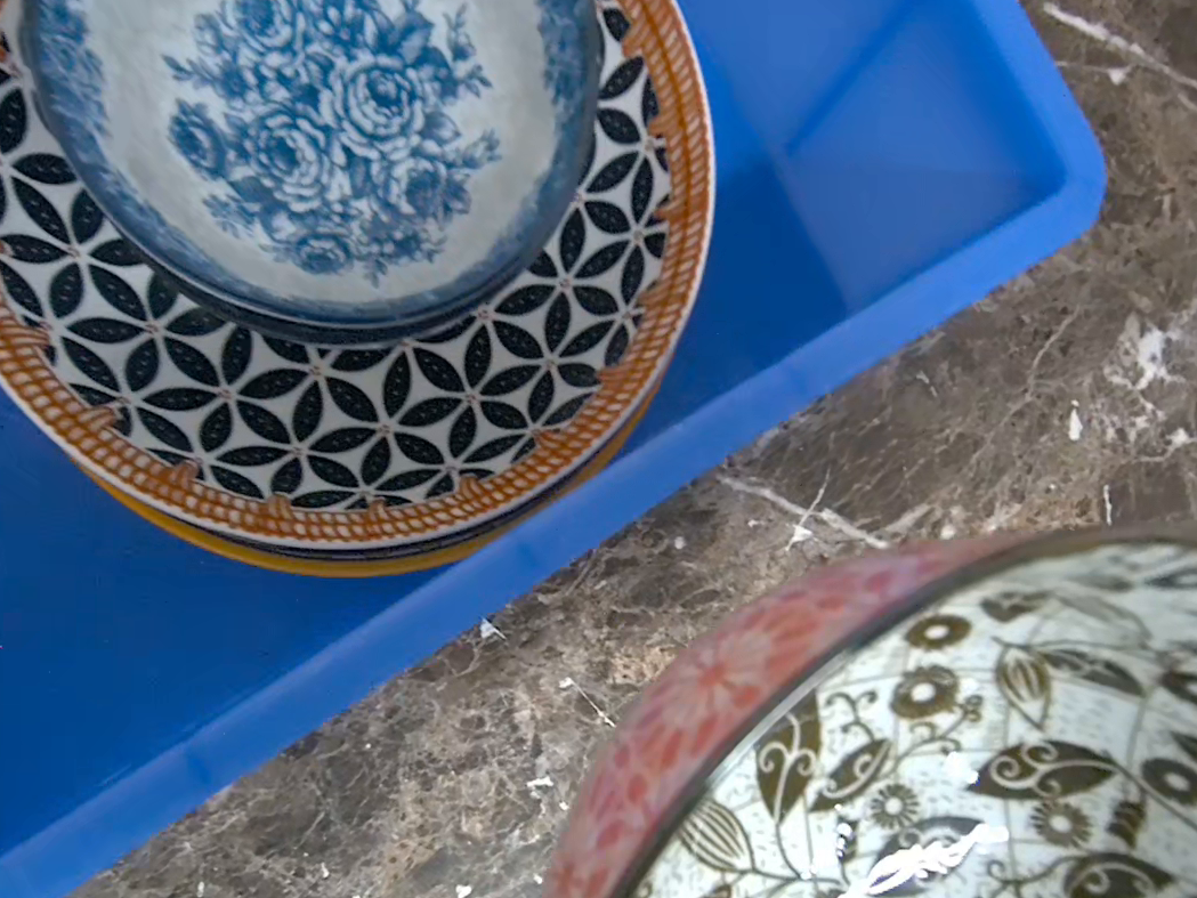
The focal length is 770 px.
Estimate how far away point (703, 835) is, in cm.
12.8
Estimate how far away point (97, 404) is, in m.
0.194
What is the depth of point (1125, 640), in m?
0.103
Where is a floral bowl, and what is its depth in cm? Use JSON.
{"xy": [309, 85], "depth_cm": 20.3}
